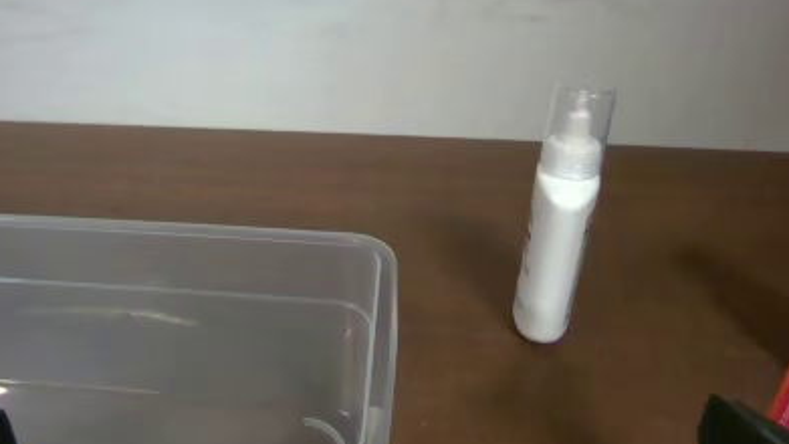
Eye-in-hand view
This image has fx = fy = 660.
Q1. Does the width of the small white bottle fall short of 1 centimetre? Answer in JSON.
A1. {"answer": false}

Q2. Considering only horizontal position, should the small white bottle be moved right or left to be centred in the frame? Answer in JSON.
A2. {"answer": "left"}

